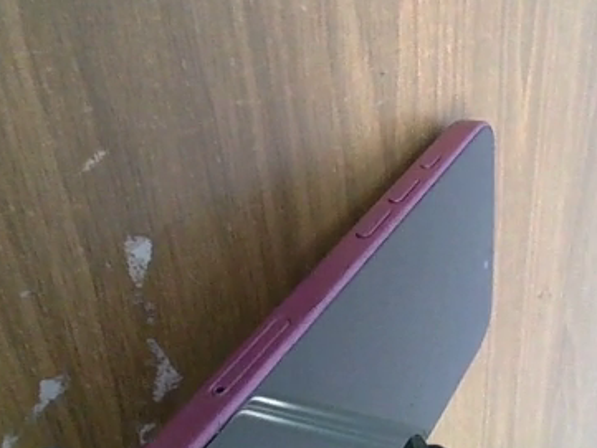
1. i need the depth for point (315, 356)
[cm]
11.5
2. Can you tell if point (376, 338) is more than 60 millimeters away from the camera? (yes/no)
Yes
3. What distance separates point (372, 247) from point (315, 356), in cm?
2.6
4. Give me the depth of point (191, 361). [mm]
120
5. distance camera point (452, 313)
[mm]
175
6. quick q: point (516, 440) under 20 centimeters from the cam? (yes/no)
No
